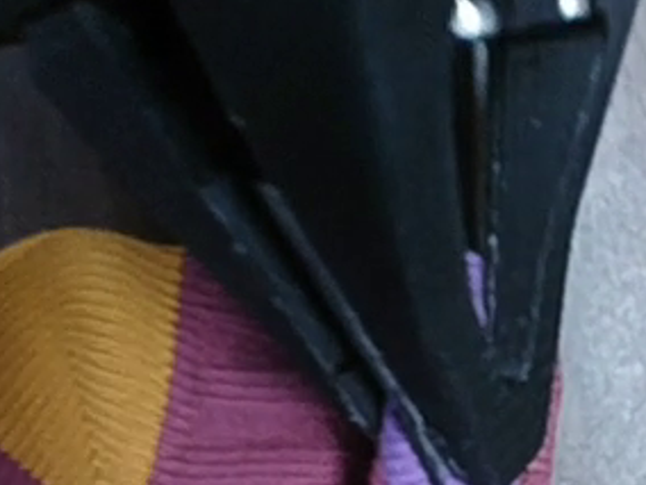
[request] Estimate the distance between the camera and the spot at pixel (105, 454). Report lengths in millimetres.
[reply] The spot at pixel (105, 454) sits about 115mm away.
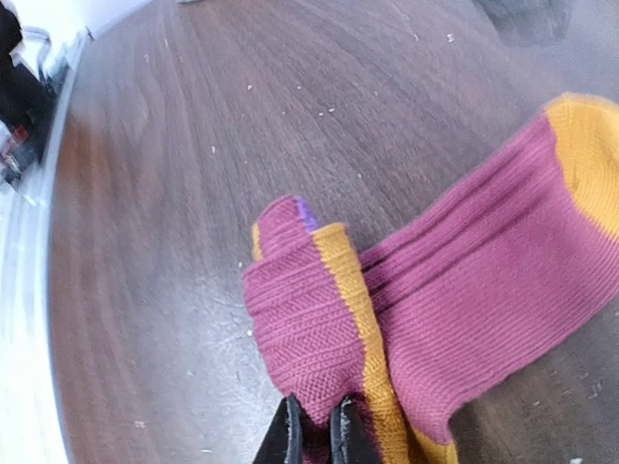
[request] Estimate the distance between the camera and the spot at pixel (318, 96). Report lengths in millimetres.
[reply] The spot at pixel (318, 96) sits about 168mm away.
